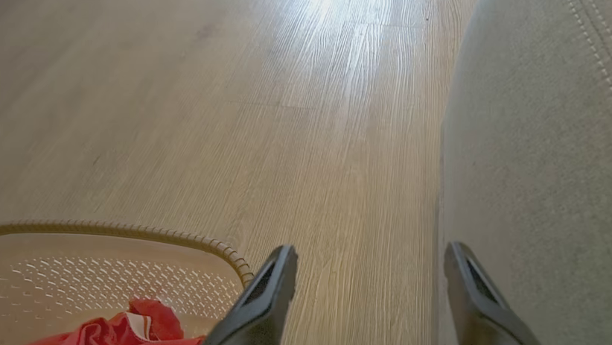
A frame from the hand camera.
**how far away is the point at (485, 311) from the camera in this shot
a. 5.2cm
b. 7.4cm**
b

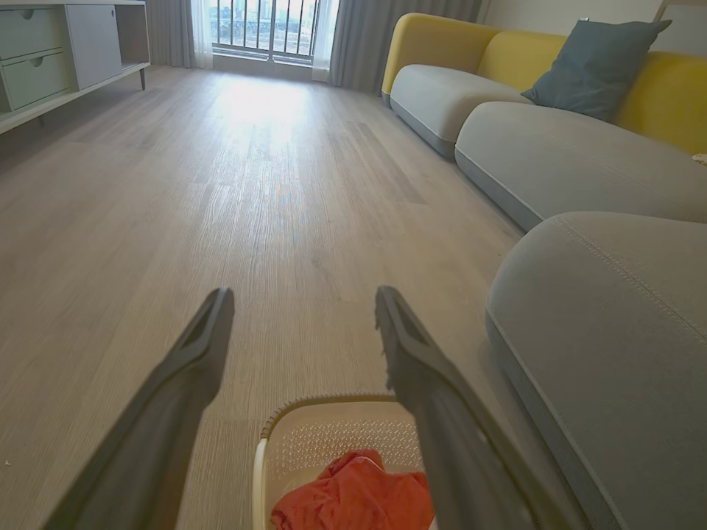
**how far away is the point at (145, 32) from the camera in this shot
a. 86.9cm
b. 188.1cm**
b

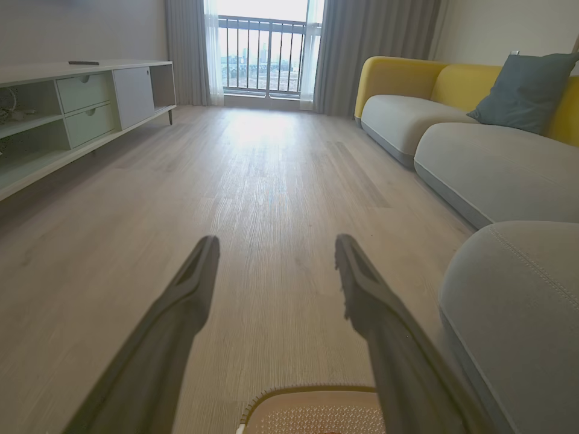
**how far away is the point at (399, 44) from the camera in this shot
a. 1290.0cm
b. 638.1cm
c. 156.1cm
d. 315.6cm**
d

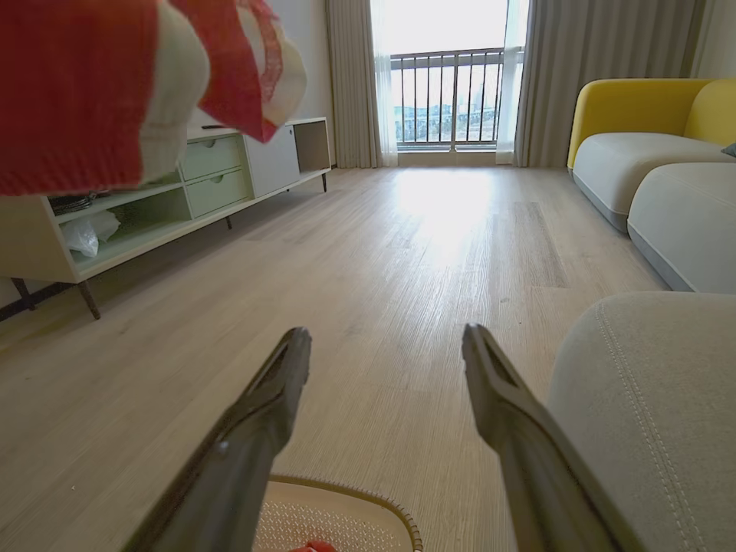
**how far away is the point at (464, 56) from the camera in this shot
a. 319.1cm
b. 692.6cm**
a

